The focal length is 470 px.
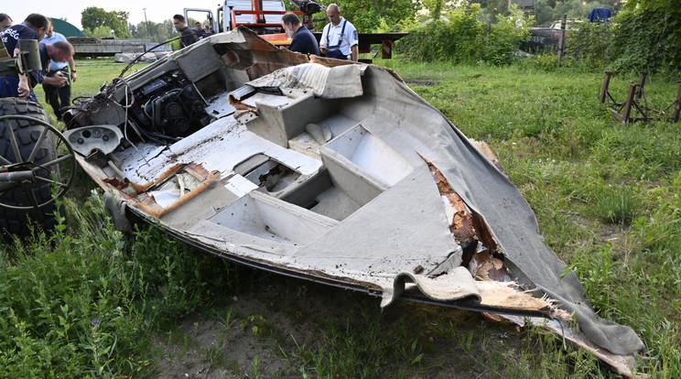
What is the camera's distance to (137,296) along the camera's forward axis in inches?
118

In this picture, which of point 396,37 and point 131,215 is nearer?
point 131,215

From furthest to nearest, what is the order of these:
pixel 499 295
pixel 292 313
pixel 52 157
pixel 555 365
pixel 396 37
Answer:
pixel 396 37 → pixel 52 157 → pixel 292 313 → pixel 555 365 → pixel 499 295

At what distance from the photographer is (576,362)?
213 cm

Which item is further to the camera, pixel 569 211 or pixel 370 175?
pixel 569 211

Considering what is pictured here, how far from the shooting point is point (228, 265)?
10.1 feet

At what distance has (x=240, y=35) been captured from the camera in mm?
5336

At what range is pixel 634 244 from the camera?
11.0 ft

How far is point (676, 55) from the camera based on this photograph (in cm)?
992

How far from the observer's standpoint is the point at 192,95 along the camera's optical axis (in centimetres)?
546

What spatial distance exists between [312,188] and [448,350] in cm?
143

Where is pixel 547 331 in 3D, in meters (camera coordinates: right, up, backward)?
(0.99, -0.68, -2.25)

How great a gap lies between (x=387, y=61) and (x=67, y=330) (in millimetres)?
15200

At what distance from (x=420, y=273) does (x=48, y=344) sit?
192 centimetres

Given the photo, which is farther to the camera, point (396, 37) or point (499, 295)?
point (396, 37)

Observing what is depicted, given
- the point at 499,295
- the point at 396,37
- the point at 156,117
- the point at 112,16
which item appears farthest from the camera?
the point at 112,16

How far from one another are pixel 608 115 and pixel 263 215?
5715 millimetres

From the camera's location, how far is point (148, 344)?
2.56 m

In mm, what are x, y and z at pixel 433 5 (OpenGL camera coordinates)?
(3364, 6646, -17141)

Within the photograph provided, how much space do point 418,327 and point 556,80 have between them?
9.73m

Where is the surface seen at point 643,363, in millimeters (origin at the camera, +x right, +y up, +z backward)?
(1360, -781, -2121)

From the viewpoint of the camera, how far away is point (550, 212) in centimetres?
391

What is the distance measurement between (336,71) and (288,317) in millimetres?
1993
